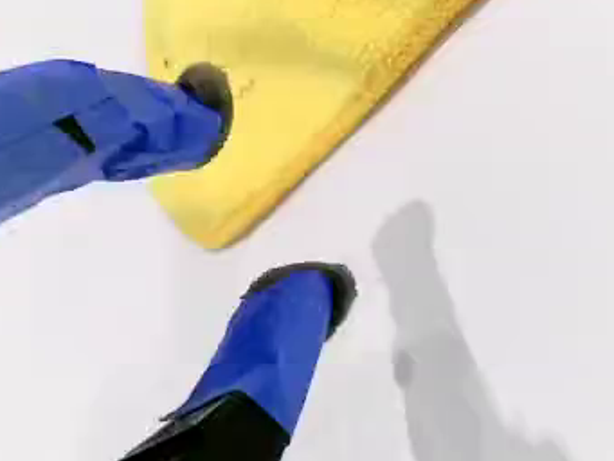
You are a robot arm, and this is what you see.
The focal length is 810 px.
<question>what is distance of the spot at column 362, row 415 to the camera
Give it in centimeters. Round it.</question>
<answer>About 19 centimeters.</answer>
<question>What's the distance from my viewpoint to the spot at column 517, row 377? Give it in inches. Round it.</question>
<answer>About 6 inches.</answer>
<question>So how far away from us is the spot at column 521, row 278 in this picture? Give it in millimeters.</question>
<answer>About 157 millimeters.</answer>
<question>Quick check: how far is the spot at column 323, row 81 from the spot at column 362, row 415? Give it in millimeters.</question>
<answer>About 84 millimeters.</answer>
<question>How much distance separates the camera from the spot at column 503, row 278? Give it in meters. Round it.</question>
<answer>About 0.16 meters.</answer>
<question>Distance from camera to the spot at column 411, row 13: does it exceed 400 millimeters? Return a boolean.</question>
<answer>False</answer>
